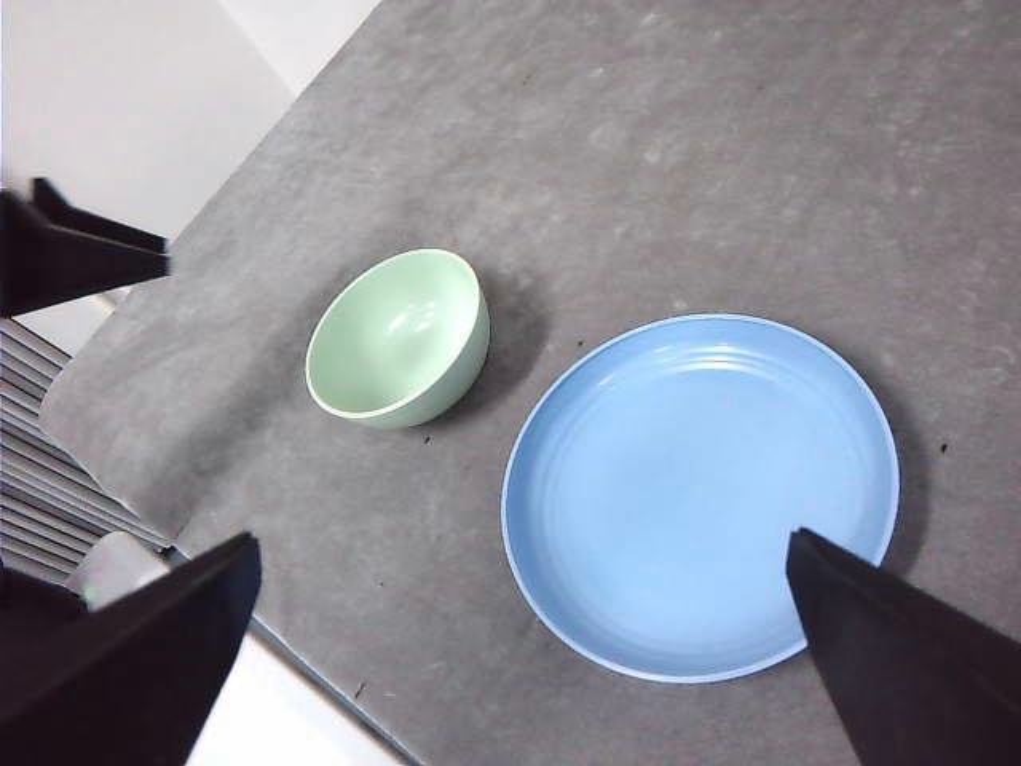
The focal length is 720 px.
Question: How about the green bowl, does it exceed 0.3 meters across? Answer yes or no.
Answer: No

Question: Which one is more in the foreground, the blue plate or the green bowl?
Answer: The blue plate

